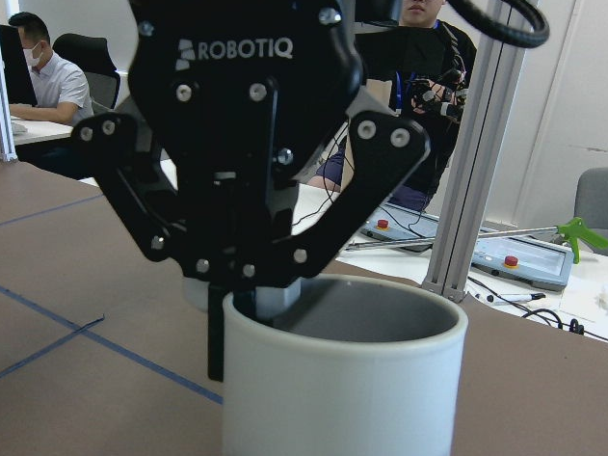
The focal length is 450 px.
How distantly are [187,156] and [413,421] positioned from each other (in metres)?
0.112

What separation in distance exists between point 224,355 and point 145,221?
0.057 m

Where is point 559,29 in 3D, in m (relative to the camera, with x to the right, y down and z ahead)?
(1.210, -0.941, 2.096)

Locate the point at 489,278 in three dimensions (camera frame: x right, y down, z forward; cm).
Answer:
(43.0, 11.7, 103.6)

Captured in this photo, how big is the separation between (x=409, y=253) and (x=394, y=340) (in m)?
0.971

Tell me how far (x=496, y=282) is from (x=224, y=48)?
100.7 cm

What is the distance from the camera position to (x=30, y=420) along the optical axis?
1.475ft

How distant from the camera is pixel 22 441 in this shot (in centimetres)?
42.7

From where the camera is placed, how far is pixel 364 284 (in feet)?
0.621

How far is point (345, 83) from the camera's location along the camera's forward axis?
13.9 centimetres

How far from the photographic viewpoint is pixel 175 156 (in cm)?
15.9

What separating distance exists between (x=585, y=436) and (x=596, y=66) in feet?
7.070

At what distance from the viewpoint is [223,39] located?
0.145 m

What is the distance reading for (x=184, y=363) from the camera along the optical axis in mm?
547

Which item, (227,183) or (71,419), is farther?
(71,419)

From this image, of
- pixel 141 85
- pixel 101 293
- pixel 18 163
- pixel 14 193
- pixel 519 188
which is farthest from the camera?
pixel 519 188

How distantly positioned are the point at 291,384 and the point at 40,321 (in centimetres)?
59.3

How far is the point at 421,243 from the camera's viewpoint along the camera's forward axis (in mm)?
1101

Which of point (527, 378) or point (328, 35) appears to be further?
point (527, 378)

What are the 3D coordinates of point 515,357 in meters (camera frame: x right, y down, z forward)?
(0.293, 0.179, 0.616)

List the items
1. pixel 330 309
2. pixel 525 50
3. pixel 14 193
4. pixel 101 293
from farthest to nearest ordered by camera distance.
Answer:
1. pixel 14 193
2. pixel 101 293
3. pixel 525 50
4. pixel 330 309

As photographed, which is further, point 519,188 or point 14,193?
point 519,188

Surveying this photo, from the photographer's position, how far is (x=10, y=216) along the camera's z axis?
35.35 inches
